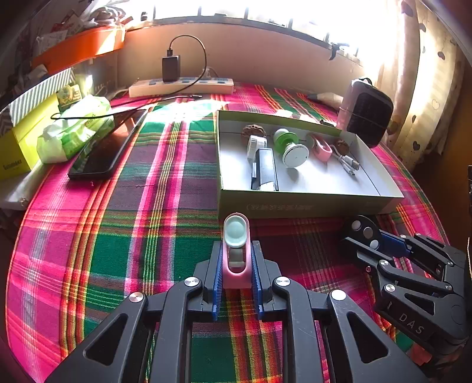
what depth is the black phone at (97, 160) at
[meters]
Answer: 0.178 meters
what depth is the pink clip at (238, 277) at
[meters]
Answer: 0.099 meters
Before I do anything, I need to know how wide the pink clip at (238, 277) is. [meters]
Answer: 0.017 meters
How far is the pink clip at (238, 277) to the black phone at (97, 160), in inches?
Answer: 8.5 inches
